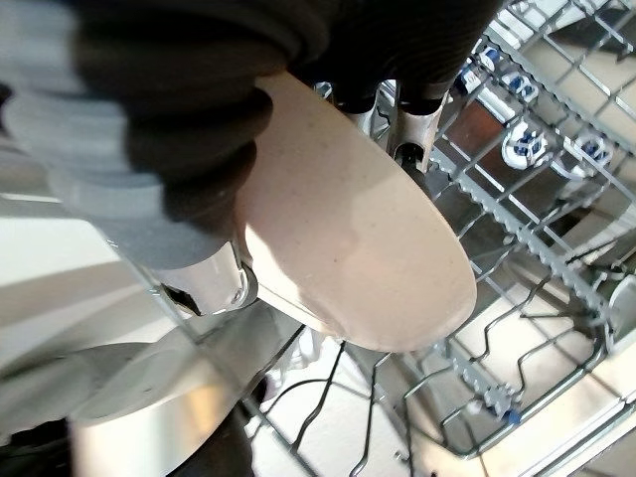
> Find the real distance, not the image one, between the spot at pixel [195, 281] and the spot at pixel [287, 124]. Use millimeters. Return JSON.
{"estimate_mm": 47}
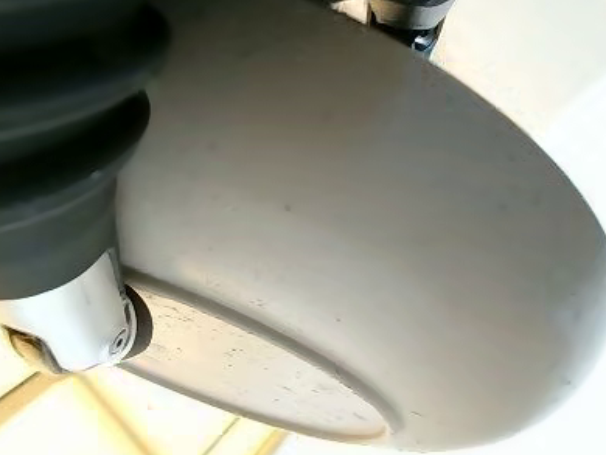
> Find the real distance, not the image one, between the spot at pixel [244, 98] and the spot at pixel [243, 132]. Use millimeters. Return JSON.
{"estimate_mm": 5}
